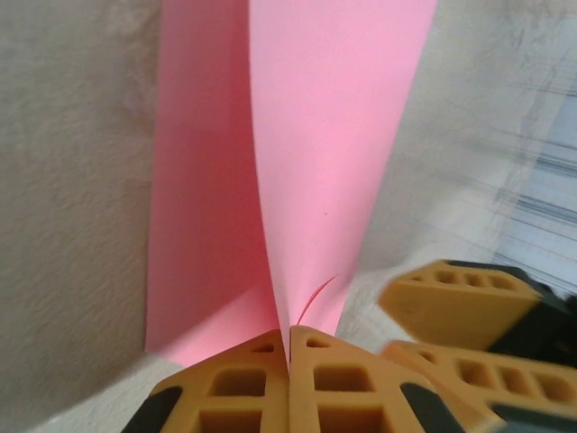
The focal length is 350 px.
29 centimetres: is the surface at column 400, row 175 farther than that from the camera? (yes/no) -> No.
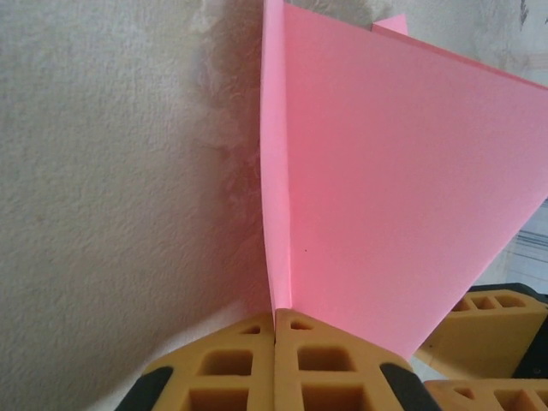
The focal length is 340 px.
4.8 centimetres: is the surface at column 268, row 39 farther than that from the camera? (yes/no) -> Yes.
